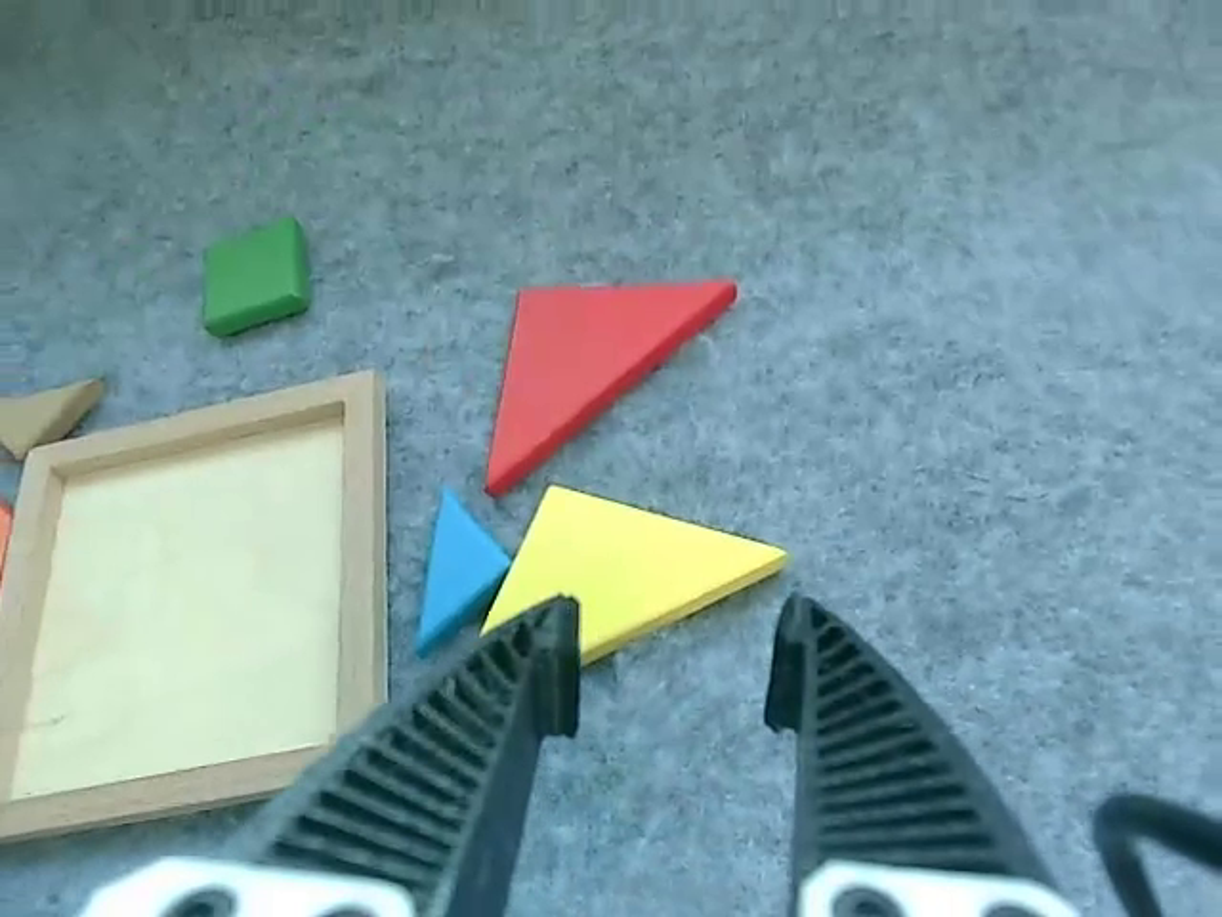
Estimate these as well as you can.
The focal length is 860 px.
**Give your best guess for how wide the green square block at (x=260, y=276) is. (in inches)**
1.4 inches

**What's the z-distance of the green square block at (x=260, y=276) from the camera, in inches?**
11.5 inches

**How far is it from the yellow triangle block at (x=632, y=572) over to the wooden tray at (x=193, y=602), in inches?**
5.1 inches

